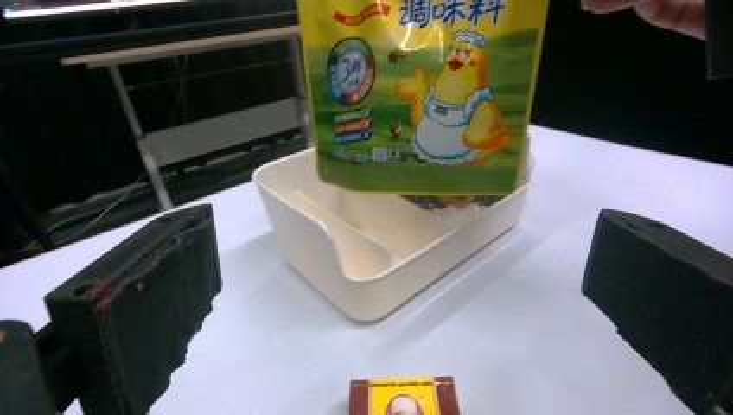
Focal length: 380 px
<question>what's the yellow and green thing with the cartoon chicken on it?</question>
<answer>It's a seasoning packet.</answer>
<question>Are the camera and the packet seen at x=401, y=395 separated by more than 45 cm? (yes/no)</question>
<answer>no</answer>
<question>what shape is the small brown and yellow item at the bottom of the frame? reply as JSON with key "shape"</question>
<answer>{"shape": "rectangular"}</answer>
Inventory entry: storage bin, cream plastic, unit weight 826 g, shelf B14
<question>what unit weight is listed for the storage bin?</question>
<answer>The listed unit weight is 826 g.</answer>
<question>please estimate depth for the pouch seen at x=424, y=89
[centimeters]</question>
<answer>24.2 cm</answer>
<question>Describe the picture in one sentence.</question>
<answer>A hand holds a yellow and green packet with a cartoon chicken over a cream plastic bin on a white table, with dark gripper jaws at either side and a small brown and yellow box in front.</answer>
